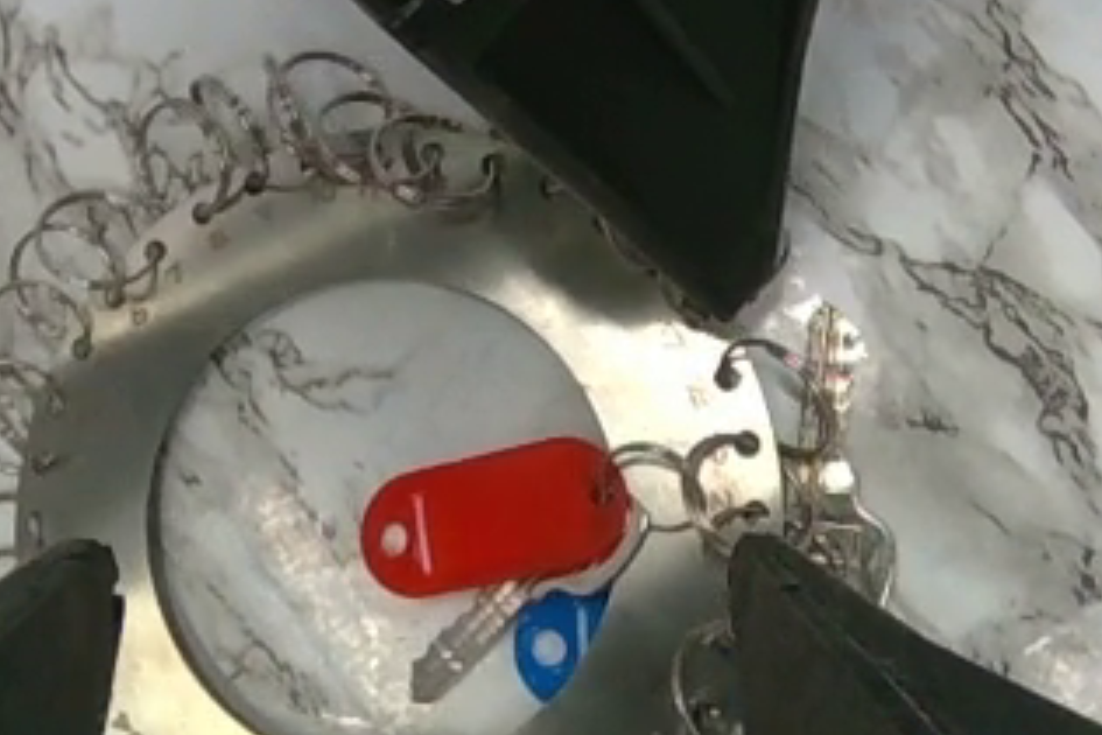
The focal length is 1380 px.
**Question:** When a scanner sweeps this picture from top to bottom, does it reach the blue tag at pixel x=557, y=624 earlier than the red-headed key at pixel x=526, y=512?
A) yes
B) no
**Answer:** B

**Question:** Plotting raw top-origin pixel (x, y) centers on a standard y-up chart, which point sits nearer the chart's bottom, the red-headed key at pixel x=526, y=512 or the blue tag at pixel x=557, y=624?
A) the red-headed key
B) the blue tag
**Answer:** A

